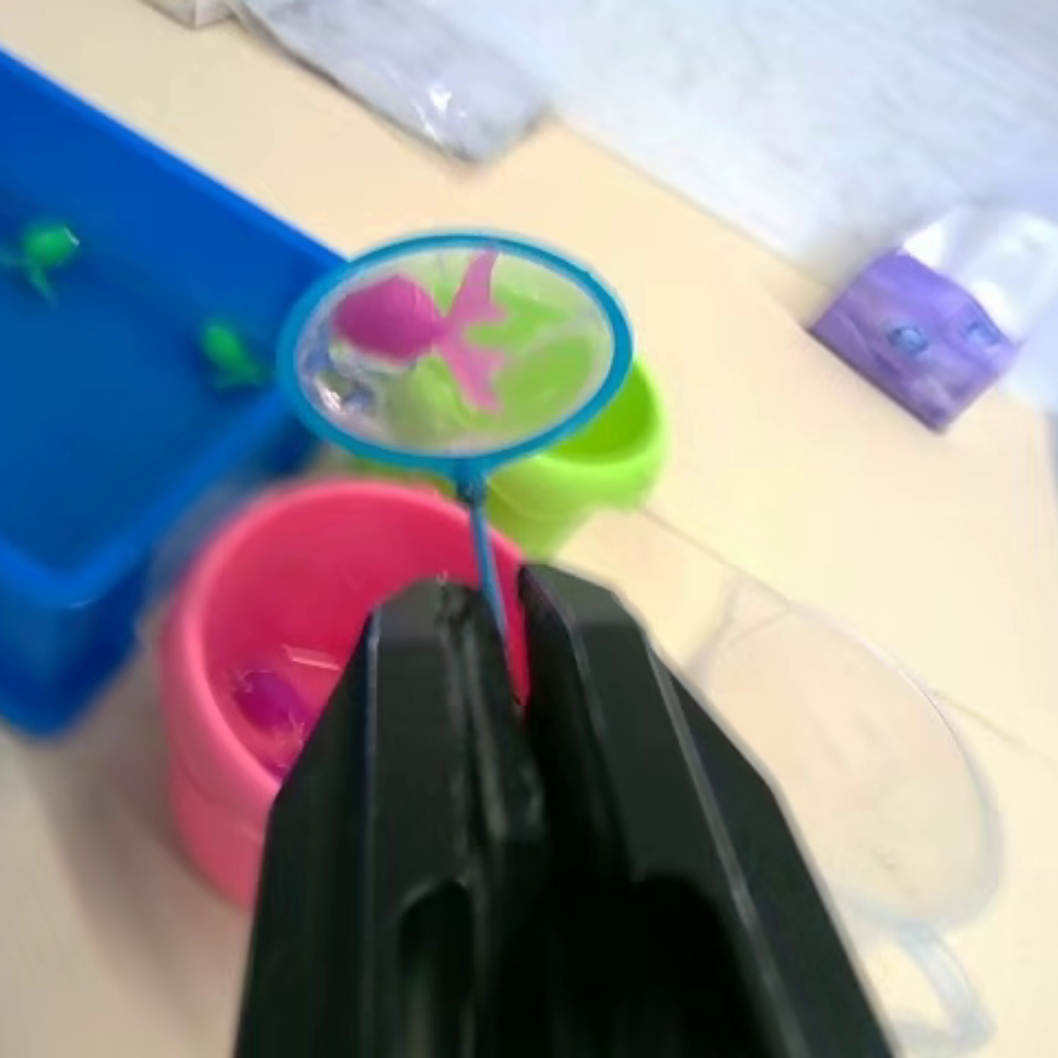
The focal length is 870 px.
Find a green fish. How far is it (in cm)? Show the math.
Pixel: (49, 243)
Opposite edges: (24, 274), (62, 226)
Apparent span = √((62 − 24)² + (274 − 226)²) = 61 px
Real span ≈ 2.7 cm
Depth = focal length × real span / apparent span = 870 × 2.7 / 61 = 38.5 cm
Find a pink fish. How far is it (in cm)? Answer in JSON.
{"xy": [378, 307], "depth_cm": 18.9}
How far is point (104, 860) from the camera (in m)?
0.25
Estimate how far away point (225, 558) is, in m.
0.22
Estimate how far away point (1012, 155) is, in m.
0.65
